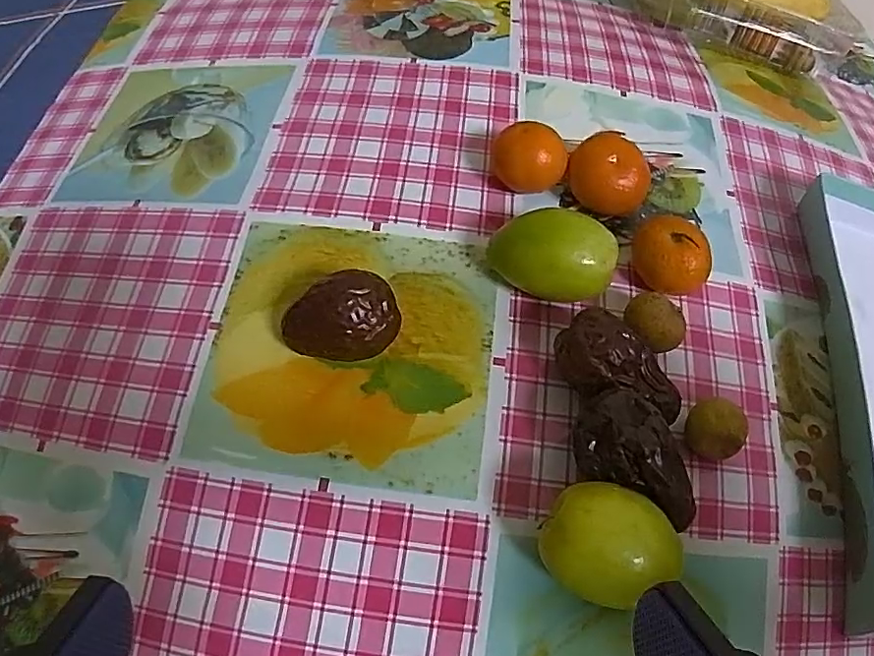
the green fruit at (605, 544) camera depth - 17.2 cm.
object width the dark brown fruit at (348, 318) - 4.4 cm.
camera range to the dark brown fruit at (348, 318) - 21.3 cm.
